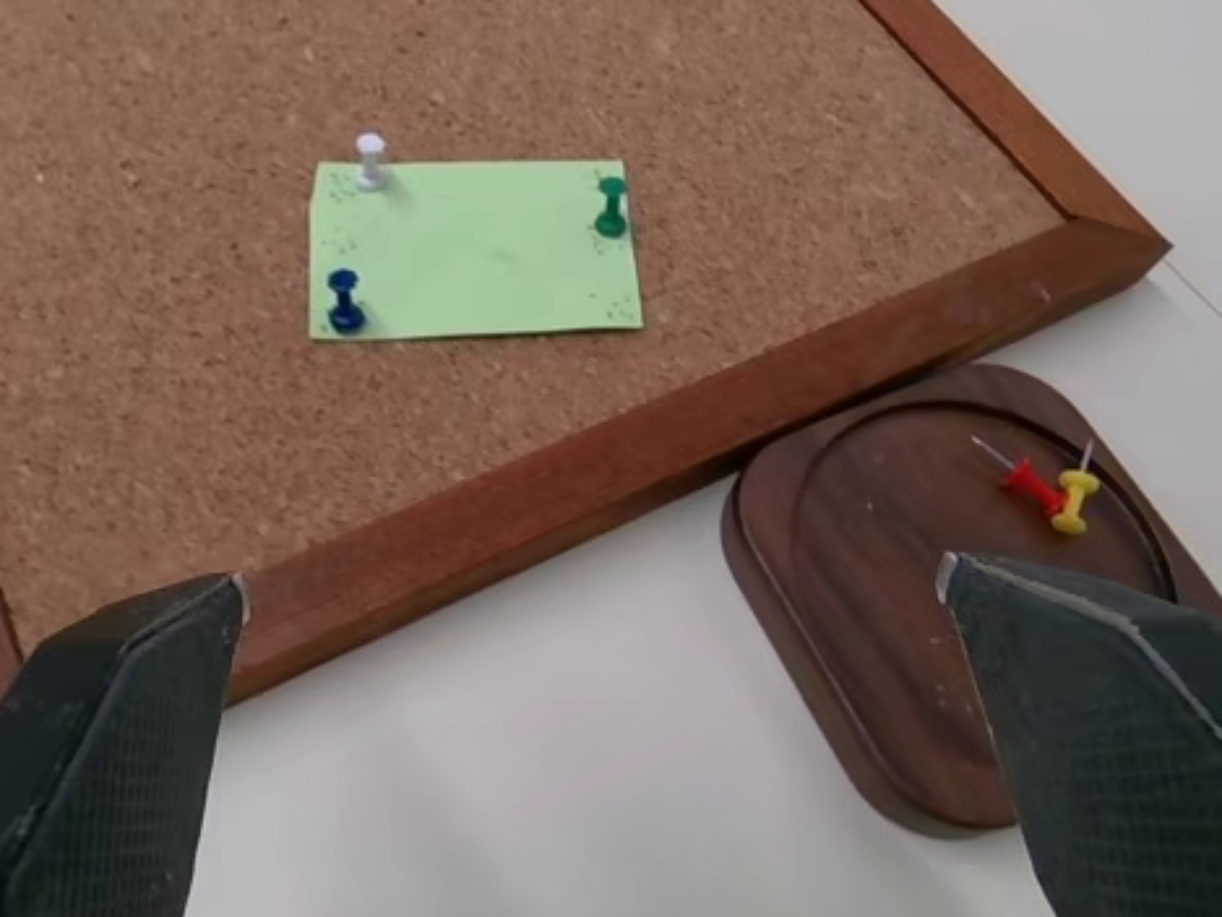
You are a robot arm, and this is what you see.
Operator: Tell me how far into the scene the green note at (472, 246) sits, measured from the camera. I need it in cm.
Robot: 23.6 centimetres
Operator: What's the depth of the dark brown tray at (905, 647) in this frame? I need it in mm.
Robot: 201 millimetres
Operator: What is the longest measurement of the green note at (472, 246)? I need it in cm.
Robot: 7.4 centimetres
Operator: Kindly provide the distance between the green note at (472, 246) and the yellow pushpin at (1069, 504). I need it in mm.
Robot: 141 millimetres
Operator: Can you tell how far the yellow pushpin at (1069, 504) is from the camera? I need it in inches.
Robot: 8.4 inches
